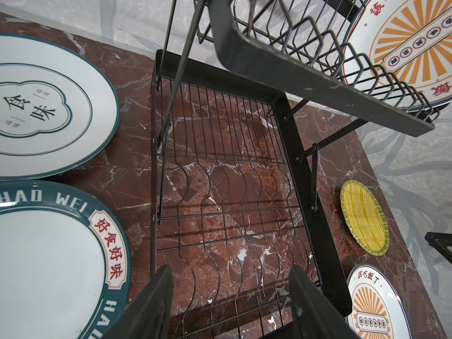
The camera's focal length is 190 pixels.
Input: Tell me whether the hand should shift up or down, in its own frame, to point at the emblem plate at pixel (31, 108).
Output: up
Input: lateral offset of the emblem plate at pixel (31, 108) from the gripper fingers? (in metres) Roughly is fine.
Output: left: 0.26 m
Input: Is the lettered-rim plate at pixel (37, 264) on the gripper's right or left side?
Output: left
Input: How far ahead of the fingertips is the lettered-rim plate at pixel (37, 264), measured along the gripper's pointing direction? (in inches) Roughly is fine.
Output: 3 in
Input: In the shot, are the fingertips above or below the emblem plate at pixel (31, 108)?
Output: below
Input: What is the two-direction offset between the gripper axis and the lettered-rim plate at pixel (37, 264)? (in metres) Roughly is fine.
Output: left: 0.20 m, then down: 0.08 m
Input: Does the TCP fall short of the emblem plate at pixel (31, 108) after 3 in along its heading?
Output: yes
